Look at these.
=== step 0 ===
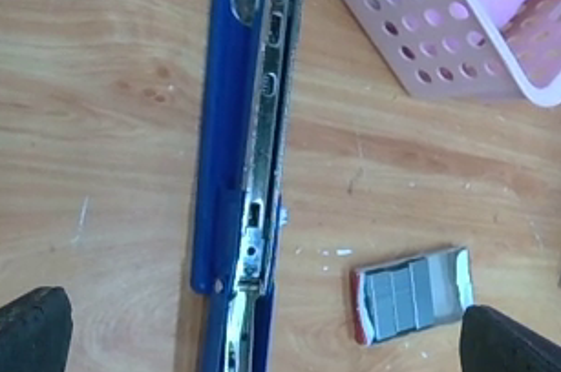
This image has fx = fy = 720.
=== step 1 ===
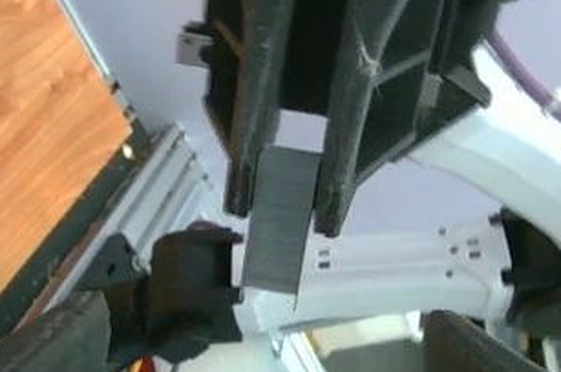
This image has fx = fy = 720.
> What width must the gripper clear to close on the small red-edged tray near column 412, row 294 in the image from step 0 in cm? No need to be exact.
4 centimeters.
